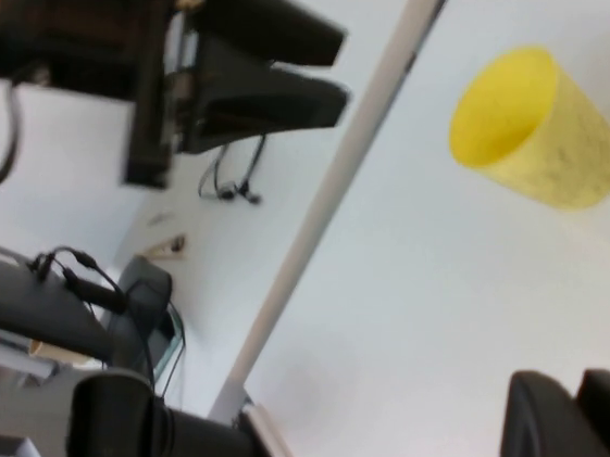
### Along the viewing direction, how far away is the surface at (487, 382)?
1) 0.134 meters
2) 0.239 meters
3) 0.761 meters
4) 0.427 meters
4)

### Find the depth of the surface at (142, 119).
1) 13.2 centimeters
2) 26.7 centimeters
2)

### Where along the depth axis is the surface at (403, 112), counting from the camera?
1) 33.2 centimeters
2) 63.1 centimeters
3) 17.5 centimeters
2)

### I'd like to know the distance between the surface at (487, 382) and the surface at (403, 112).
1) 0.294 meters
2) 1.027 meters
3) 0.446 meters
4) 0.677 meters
1)

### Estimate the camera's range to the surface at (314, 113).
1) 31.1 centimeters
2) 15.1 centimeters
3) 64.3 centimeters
1)

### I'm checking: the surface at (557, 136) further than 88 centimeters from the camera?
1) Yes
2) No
2)

